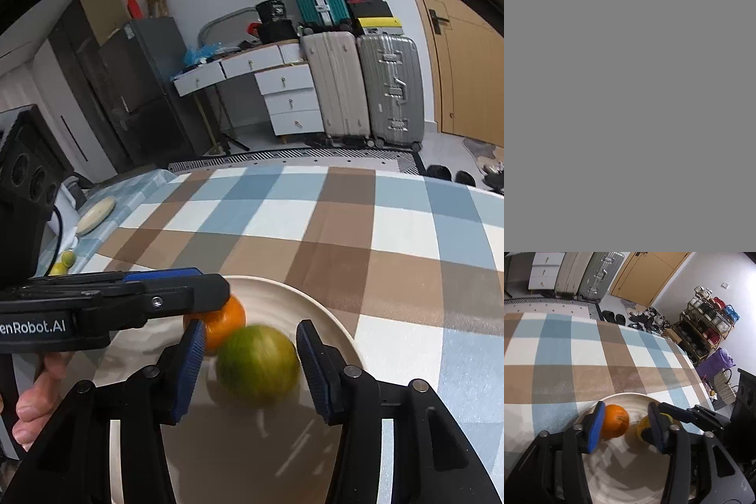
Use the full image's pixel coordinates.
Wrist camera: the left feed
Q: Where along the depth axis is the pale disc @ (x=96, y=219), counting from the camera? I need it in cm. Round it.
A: roughly 69 centimeters
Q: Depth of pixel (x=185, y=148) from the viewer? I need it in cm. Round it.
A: roughly 189 centimeters
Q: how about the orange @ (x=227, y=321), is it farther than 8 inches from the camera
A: no
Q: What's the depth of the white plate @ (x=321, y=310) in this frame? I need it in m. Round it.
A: roughly 0.14 meters
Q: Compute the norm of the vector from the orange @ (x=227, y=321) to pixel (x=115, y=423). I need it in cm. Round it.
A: roughly 13 centimeters
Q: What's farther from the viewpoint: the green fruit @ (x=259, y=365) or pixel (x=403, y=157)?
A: pixel (x=403, y=157)
